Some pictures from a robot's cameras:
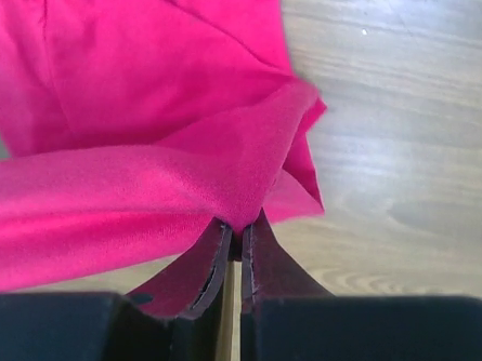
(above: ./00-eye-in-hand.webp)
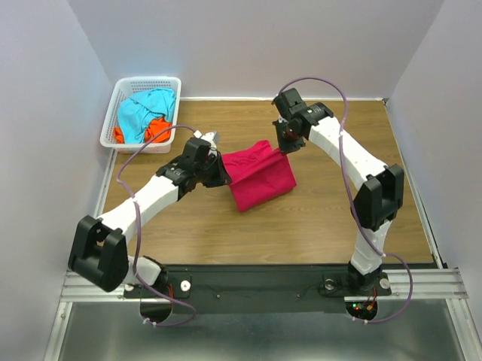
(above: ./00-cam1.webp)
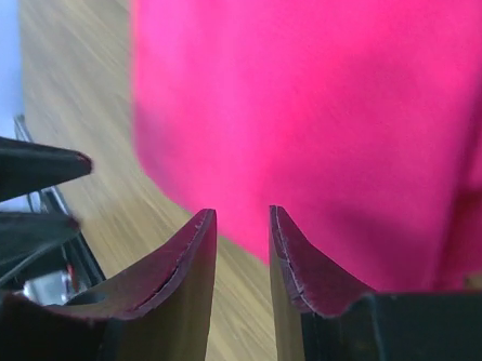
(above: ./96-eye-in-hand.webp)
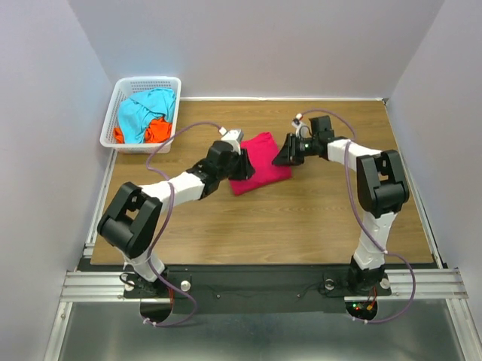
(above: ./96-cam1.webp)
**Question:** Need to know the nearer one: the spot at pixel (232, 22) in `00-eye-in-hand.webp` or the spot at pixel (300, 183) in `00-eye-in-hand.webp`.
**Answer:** spot at pixel (232, 22) in `00-eye-in-hand.webp`

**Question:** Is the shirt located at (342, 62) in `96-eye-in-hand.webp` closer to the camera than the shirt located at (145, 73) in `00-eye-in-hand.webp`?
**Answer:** yep

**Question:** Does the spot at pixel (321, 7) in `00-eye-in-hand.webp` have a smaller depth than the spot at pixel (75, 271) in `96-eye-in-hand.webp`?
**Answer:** yep

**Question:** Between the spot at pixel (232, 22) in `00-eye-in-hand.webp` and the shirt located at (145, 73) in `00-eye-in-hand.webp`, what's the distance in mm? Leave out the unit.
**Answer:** 67

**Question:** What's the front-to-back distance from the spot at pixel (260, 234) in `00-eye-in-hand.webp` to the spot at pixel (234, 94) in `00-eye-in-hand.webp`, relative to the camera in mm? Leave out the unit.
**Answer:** 173

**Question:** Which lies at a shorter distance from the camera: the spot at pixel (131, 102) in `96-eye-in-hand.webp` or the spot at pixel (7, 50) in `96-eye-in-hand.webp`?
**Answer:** spot at pixel (131, 102) in `96-eye-in-hand.webp`

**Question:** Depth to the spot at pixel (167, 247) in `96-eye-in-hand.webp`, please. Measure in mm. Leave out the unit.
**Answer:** 107

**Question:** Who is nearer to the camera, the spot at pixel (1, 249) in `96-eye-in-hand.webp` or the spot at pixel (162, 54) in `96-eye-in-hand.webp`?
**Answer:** spot at pixel (1, 249) in `96-eye-in-hand.webp`

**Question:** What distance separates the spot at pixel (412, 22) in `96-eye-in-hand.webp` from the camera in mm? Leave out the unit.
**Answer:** 149

